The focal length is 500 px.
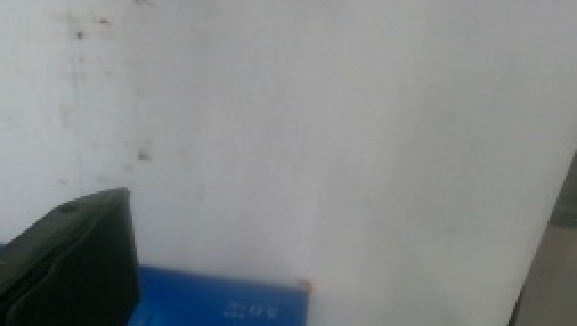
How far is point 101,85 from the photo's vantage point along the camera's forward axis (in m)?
0.296

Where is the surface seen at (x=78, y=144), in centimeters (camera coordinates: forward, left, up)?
(31.1, 12.9, 1.1)

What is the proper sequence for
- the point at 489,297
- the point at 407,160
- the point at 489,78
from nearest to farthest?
1. the point at 489,78
2. the point at 407,160
3. the point at 489,297

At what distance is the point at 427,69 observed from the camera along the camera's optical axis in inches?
10.88

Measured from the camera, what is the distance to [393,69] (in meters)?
0.278

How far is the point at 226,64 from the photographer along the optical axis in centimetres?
28.5

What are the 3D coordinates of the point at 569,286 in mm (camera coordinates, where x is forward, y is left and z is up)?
(1060, -629, -276)

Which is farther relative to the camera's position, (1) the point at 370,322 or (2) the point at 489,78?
(1) the point at 370,322

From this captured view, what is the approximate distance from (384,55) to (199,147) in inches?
4.78

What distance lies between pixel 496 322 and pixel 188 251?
0.221m

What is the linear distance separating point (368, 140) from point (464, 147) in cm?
5.7

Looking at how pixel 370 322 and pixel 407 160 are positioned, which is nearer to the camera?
pixel 407 160

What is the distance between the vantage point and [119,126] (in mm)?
304

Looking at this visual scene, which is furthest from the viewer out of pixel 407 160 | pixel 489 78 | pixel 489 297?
pixel 489 297

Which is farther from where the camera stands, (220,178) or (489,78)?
(220,178)

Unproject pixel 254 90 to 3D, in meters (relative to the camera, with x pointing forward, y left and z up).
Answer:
(0.289, 0.019, 0.041)

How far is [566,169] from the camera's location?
0.291 metres

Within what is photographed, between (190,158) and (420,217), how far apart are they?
14.9 centimetres

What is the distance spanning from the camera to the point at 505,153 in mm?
290

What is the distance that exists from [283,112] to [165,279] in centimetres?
13.9

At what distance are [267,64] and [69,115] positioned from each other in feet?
0.408

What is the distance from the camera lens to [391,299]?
1.101 ft

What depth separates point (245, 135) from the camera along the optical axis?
300 millimetres
